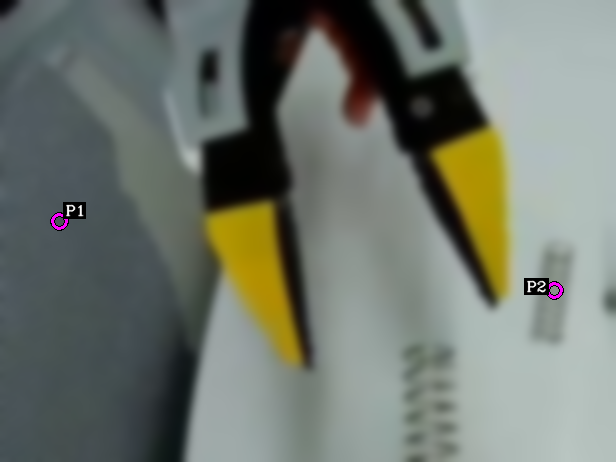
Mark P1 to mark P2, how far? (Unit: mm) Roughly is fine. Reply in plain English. As the crow flies, mark P1 to mark P2 is 252 mm.
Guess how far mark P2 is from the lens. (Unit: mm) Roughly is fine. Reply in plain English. Measured from the camera, mark P2 is 200 mm away.
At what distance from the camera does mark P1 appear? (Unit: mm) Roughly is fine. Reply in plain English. The range from the camera to mark P1 is 192 mm.
